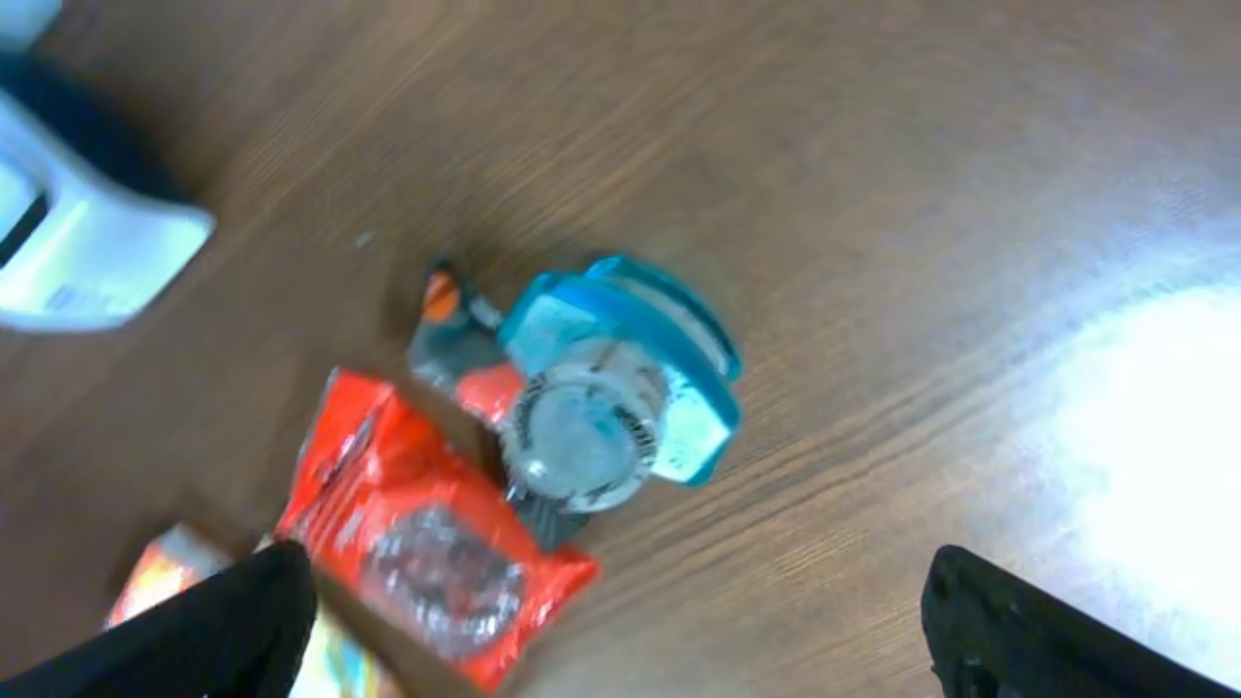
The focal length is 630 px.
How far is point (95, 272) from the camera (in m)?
0.293
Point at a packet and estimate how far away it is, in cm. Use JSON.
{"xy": [402, 522], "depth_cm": 30.0}
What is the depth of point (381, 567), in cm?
30.9
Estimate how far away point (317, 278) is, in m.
0.323
